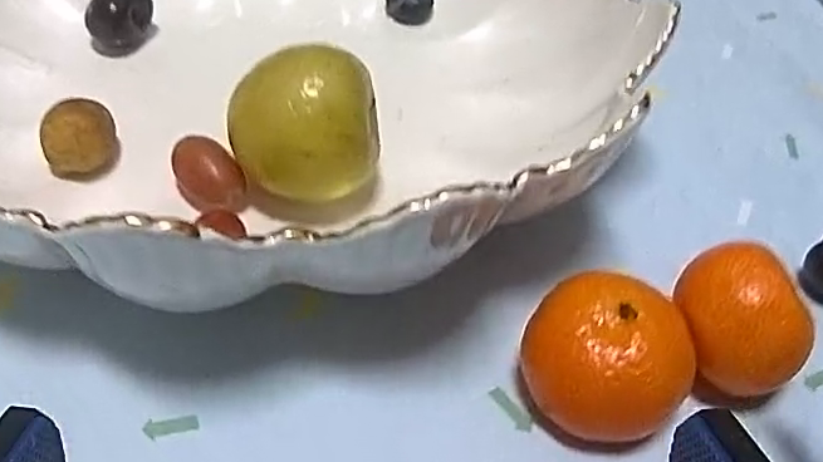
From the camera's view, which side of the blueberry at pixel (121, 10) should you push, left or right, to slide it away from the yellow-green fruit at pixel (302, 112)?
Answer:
right
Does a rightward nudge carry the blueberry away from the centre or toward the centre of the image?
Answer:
toward the centre
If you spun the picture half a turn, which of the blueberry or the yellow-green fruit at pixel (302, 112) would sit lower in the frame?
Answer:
the blueberry
